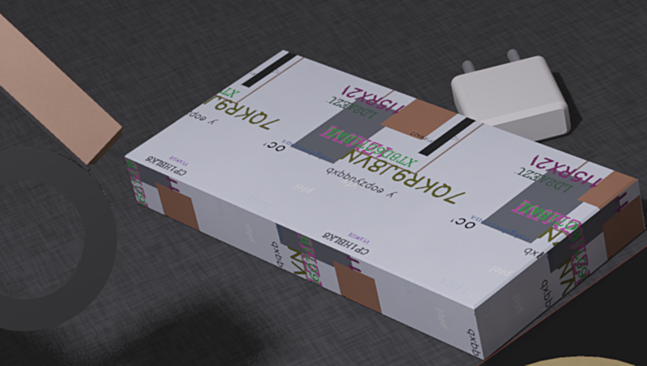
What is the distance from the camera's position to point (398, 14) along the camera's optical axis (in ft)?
3.384

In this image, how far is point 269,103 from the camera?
3.097 ft

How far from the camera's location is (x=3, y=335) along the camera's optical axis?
34.99 inches

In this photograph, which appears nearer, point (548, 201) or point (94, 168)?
point (548, 201)

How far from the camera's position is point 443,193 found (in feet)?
2.849

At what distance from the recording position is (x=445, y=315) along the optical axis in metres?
0.824

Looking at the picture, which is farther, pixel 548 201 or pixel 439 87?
pixel 439 87

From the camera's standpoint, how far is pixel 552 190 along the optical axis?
0.857 metres

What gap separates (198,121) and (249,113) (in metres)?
0.021

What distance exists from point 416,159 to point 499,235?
6.4 centimetres

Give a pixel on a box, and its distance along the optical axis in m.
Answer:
(389,200), 0.871 m

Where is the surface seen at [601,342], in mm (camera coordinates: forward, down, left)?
(804, 54, -94)

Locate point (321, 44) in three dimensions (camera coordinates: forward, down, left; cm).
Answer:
(102.2, -5.9, 0.1)

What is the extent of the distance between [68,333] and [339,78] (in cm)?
15.6

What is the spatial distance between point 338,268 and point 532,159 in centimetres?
8.3

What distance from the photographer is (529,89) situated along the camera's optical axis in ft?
3.053

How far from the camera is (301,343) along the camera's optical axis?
2.787 ft

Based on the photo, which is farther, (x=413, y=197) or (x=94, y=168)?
(x=94, y=168)
